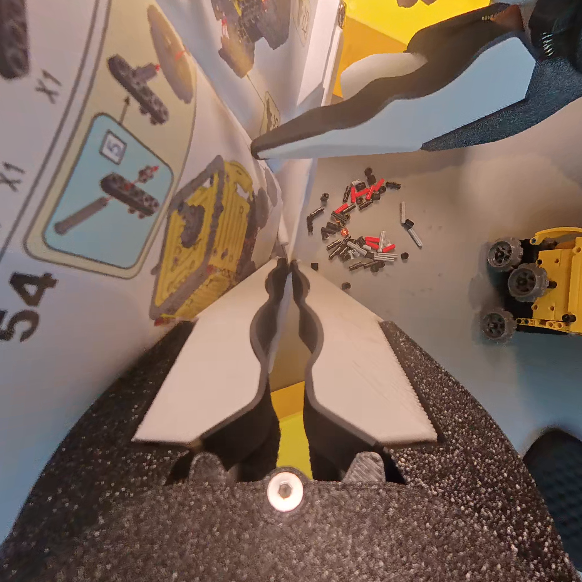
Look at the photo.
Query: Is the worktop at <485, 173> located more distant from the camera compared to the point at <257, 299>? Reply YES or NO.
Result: YES
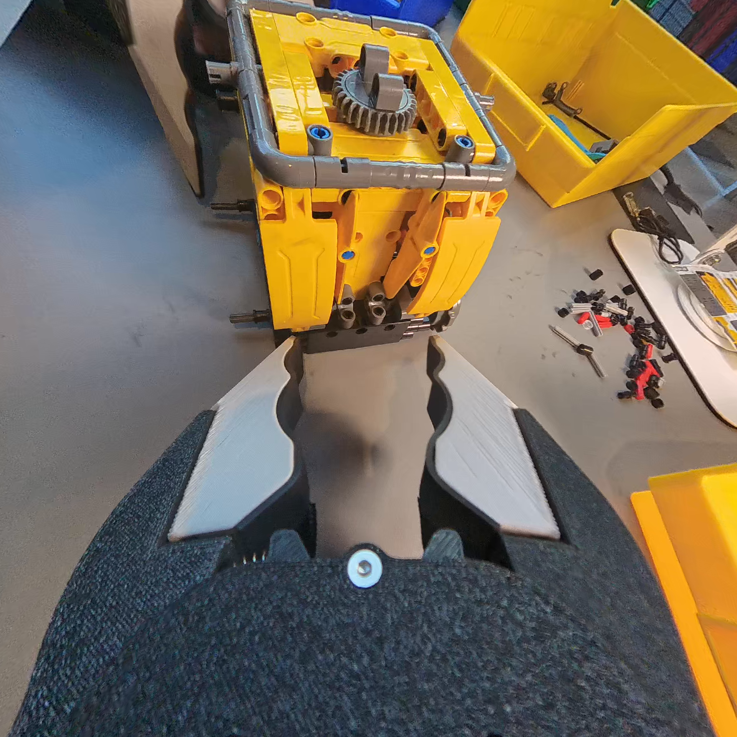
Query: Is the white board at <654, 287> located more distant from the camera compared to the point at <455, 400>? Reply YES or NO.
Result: YES
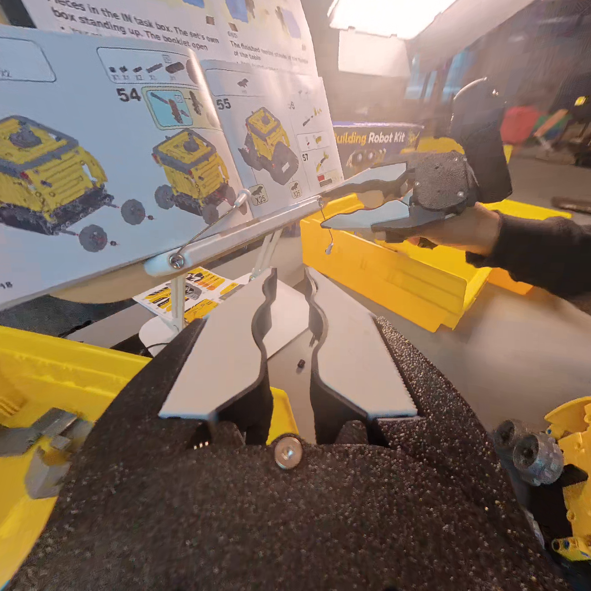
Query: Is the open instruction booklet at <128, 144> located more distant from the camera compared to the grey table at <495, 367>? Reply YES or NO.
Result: NO
